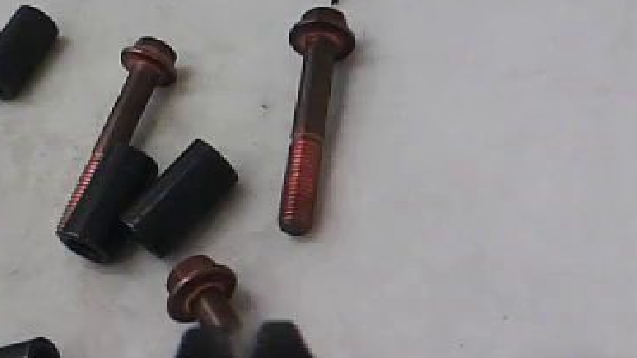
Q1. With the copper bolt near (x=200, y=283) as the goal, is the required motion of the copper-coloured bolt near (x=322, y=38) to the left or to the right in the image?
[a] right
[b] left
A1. b

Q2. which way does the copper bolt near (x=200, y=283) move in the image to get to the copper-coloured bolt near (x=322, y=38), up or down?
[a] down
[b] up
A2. b

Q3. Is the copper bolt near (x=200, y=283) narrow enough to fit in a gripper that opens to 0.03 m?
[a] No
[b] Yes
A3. b

